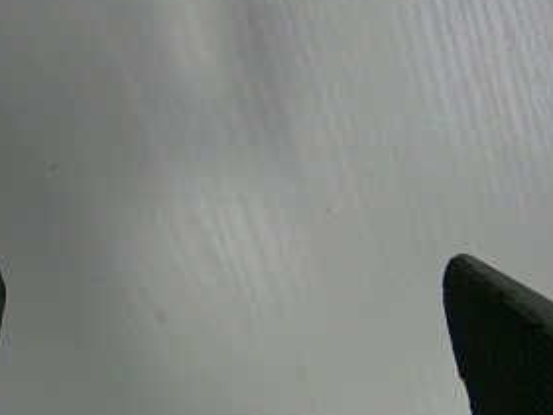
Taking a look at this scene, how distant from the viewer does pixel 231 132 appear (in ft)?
0.758

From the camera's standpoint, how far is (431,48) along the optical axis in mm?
237

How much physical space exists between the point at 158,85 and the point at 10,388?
4.23 inches

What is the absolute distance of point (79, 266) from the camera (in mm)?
233

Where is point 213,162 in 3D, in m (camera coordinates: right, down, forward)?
(-0.019, -0.014, 0.233)

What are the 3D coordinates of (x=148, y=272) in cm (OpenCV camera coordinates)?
(-4.0, 2.0, 23.9)

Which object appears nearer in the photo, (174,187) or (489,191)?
(174,187)

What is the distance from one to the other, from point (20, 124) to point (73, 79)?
0.020 meters

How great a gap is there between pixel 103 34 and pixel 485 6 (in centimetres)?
11.5

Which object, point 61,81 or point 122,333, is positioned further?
point 122,333

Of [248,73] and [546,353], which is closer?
[546,353]

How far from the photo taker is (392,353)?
267 millimetres

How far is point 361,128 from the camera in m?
0.240

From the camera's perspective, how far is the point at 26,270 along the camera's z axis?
0.230 metres

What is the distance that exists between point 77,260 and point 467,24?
13.9 cm

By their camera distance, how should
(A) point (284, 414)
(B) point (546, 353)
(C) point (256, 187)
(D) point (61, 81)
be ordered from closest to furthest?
1. (B) point (546, 353)
2. (D) point (61, 81)
3. (C) point (256, 187)
4. (A) point (284, 414)

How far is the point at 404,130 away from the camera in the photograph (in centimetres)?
24.3

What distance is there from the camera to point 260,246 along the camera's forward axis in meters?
0.245

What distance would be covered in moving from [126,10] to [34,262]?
8.1 cm

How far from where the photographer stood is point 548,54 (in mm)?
246

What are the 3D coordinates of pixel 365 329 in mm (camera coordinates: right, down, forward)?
(29, 41, 262)

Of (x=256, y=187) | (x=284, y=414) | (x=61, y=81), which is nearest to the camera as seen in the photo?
(x=61, y=81)

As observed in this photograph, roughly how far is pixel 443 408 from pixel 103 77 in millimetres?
165
